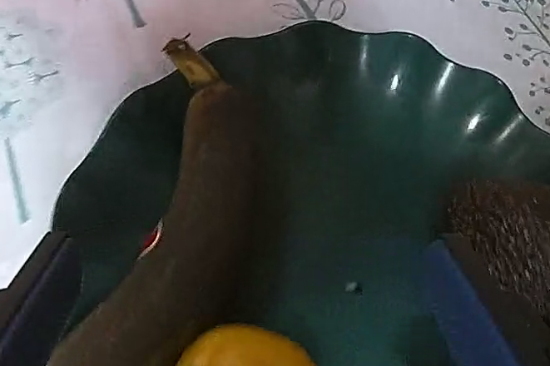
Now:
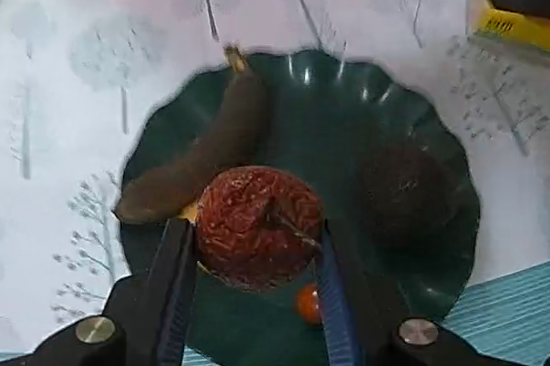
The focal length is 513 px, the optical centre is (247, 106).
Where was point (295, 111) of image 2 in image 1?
[307, 137]
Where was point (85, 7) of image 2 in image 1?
out of view
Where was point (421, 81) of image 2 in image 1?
[466, 50]
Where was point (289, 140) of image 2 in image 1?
[305, 188]
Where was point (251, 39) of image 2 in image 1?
[202, 19]
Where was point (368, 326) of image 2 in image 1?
on the gripper
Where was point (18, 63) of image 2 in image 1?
out of view
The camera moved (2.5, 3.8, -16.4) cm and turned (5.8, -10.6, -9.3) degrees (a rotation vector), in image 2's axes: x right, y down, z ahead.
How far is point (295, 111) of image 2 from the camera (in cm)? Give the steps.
Match in image 1: (307, 137)
Lens distortion: small
Corrected for the turn = (307, 137) rotated by (-5.8, 10.6, 9.3) degrees = (397, 210)
Shift in x = 397 - 295 = 102 px
Pixels from centre = 397 - 247 = 150 px
Depth = (focal length * move right - pixels from centre * move ahead) / shift = (513 * 2.5 - 150 * (-16.4)) / 102 = (1282.5 - (-2460)) / 102 = 3742.5 / 102 = 36.7 cm
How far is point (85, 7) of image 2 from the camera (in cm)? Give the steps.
Match in image 1: out of view, so can't triangulate
Depth by eye: about 45.1 cm
